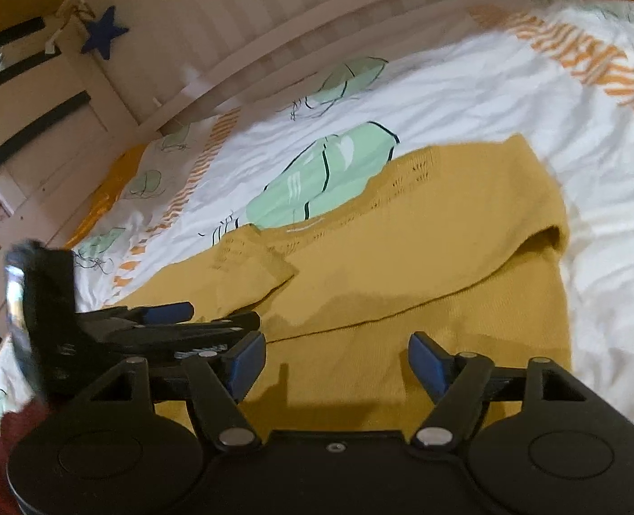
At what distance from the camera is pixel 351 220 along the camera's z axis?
283mm

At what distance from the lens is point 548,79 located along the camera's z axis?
0.300m

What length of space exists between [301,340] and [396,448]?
16.8cm

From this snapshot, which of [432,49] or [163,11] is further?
[163,11]

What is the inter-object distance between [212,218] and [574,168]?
1.578 ft

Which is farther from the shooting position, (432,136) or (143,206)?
(143,206)

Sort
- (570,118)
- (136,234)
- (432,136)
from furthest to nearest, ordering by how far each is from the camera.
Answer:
(136,234), (432,136), (570,118)

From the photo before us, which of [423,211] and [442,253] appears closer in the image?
[442,253]

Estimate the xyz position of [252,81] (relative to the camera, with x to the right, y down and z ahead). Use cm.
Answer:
(-23.3, -61.2, 104.4)

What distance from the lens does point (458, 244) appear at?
0.647 ft

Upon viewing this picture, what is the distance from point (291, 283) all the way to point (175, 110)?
45.56 inches

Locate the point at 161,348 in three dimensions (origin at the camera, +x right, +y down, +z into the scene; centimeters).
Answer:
(-7.9, 4.5, 15.2)

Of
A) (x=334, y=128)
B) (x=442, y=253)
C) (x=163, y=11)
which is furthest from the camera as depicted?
(x=163, y=11)

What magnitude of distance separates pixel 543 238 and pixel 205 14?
1.234m

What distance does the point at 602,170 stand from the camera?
169 mm

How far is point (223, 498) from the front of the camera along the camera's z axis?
0.135 ft

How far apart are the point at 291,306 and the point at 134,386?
7.10 inches

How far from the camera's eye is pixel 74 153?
3.085 ft

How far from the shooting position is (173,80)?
1077 mm

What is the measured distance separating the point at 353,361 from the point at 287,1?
3.666 ft

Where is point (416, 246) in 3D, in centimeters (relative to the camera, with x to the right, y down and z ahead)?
(6.6, -0.7, 21.8)

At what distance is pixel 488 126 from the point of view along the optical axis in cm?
28.4

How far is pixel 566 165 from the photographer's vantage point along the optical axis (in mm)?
195
